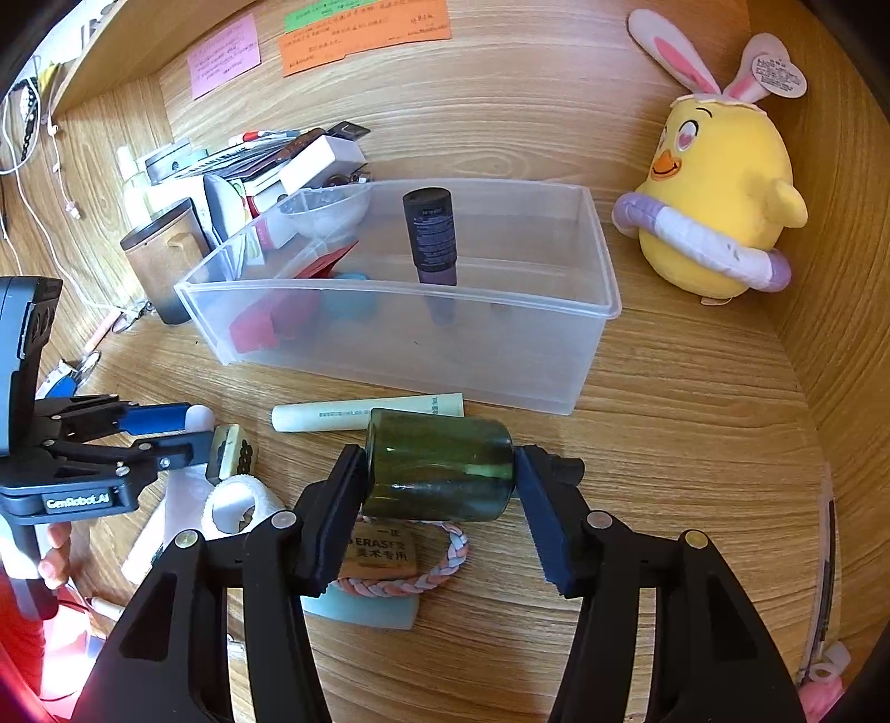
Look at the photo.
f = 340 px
After swapping the positions of the green translucent bottle at (431, 465) and the yellow chick plush at (712, 207) in an editor, which side of the green translucent bottle at (431, 465) is the yellow chick plush at (712, 207) on, right or left?
[1] right
[2] left
2
To hide the yellow chick plush at (712, 207), which half of the photo should you cover, the left or right?
[1] right
[2] left
1
